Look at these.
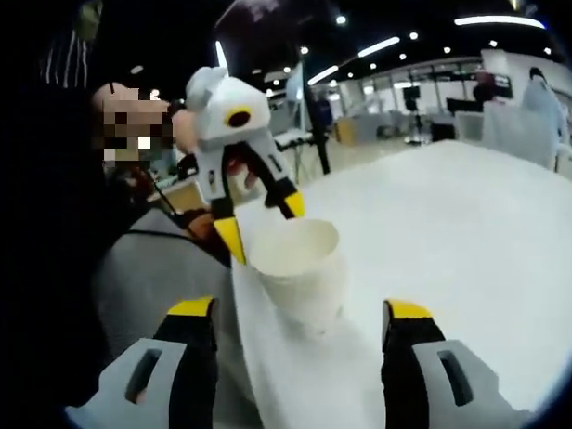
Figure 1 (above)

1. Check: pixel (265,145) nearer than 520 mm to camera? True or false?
true
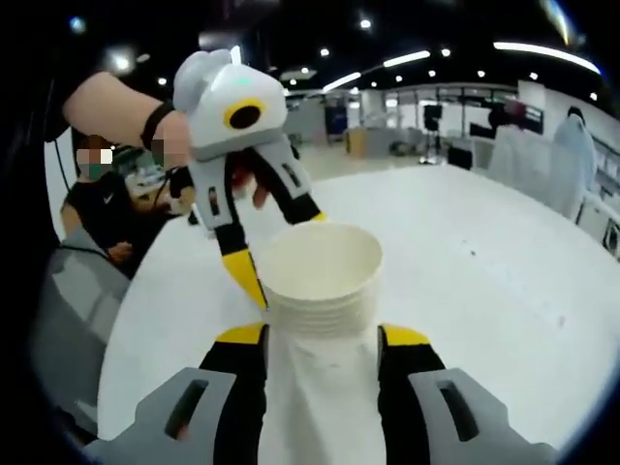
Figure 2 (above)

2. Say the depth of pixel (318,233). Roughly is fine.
132 mm
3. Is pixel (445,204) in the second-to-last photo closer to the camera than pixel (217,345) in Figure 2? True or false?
false
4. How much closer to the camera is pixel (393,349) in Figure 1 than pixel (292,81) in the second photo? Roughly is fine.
4586 mm
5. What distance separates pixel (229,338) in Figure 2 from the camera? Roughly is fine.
84 mm
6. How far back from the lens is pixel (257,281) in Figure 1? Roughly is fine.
283 mm
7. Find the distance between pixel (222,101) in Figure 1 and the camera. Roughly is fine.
144 mm
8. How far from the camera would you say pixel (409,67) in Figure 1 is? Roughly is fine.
3374 mm
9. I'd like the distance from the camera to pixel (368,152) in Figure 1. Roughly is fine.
3934 mm
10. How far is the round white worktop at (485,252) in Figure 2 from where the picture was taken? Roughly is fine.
260 mm
